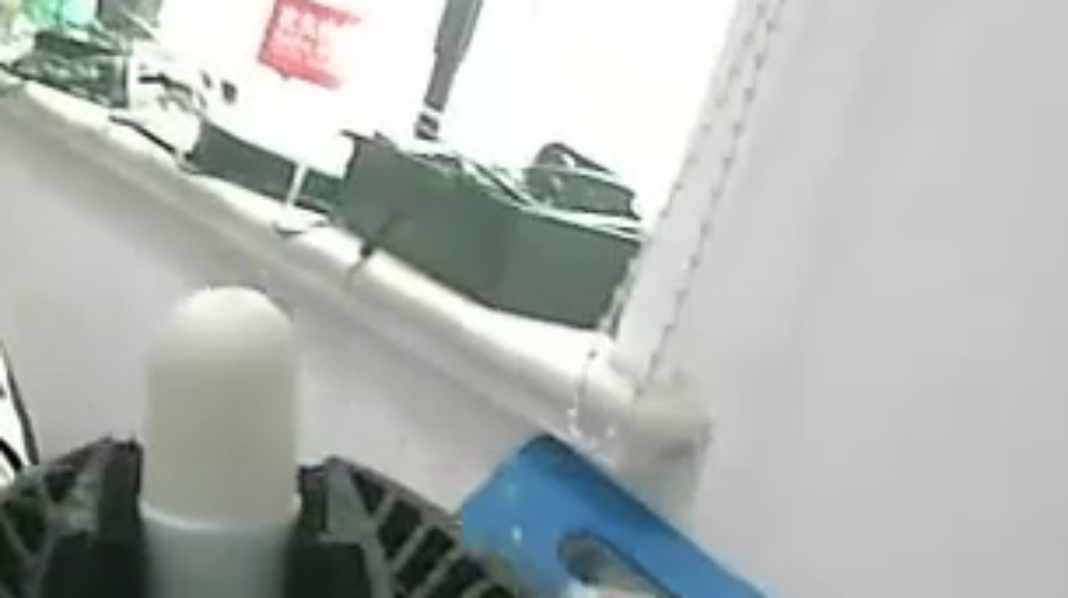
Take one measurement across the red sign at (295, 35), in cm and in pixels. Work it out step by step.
Real size ≈ 5.1 cm
Edges: (266, 26), (349, 52)
Apparent size = √((349 − 266)² + (52 − 26)²) = 87 px
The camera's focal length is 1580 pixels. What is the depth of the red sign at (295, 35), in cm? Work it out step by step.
Distance from the camera = focal length × real size / apparent size = 1580 × 5.1 / 87 = 92.6 cm
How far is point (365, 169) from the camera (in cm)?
77.7
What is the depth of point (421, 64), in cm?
92.8
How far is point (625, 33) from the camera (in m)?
0.821
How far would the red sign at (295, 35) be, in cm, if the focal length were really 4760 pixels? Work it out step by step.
Distance from the camera = focal length × real size / apparent size = 4760 × 5.1 / 87 = 279.0 cm
